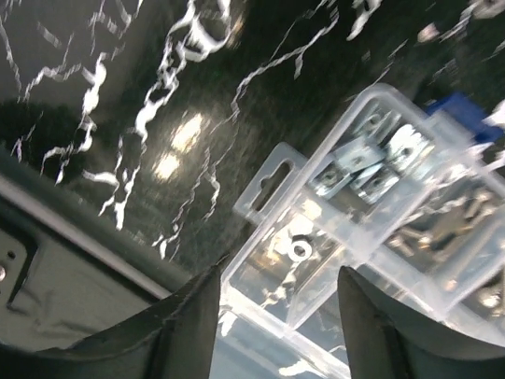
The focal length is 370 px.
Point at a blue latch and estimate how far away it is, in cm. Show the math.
Position in the image: (456, 105)
Edge pixels: (438, 100), (500, 136)
Apparent size = sqrt((500 - 438)^2 + (136 - 100)^2) = 72 px
Actual size: about 2.9 cm
Depth = focal length * actual size / apparent size = 370 * 2.9 / 72 = 14.9 cm
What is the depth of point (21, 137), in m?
0.227
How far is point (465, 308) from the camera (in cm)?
21.9
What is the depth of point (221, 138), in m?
0.208
